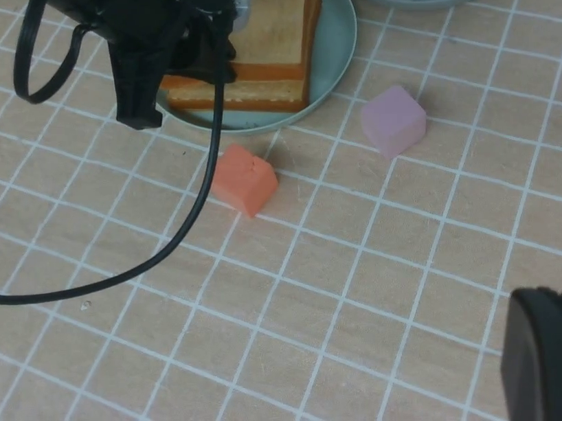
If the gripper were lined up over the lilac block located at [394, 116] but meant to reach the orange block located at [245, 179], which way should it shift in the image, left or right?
Left.

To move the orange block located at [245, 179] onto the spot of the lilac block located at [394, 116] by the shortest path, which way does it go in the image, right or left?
Right.

